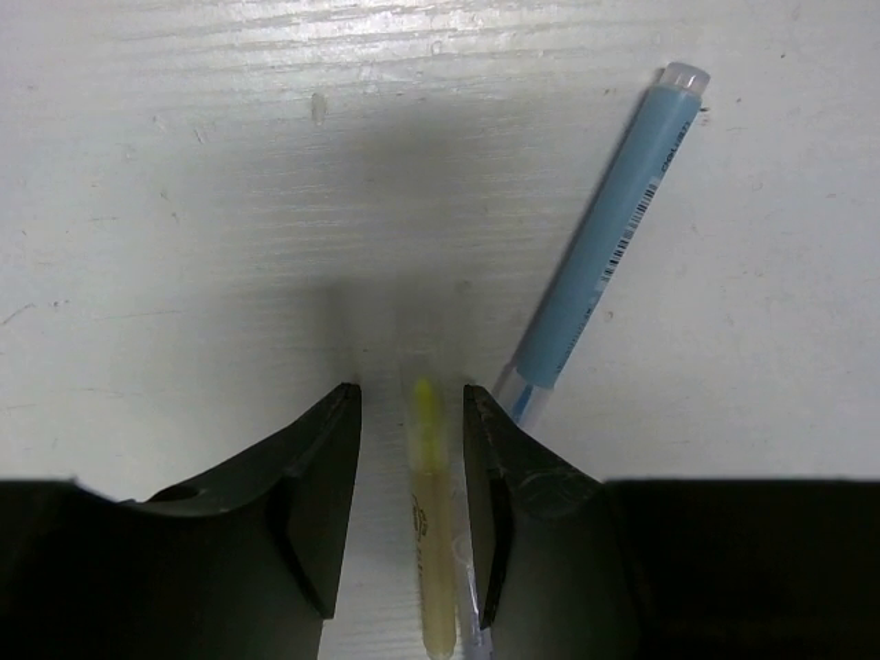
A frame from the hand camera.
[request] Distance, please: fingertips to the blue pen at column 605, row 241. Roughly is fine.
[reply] 7 centimetres
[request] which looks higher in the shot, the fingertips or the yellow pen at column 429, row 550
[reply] the fingertips
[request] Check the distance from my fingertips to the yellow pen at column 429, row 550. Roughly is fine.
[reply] 5 centimetres
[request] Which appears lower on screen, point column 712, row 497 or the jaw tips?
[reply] point column 712, row 497
